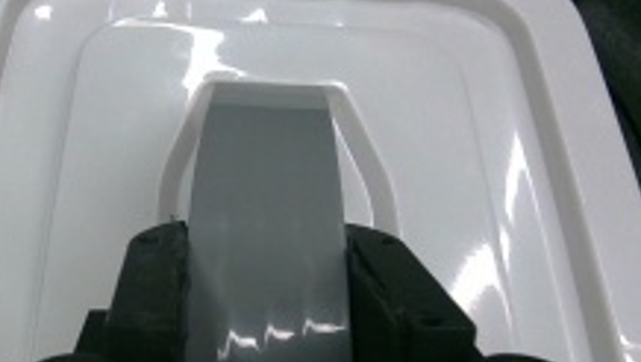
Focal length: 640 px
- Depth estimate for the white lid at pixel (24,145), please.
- Approx. 0.14 m.
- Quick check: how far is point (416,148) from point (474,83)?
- Approx. 0.03 m.
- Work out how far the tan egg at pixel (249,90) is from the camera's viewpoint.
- No tan egg in view.
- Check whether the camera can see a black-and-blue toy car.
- No.
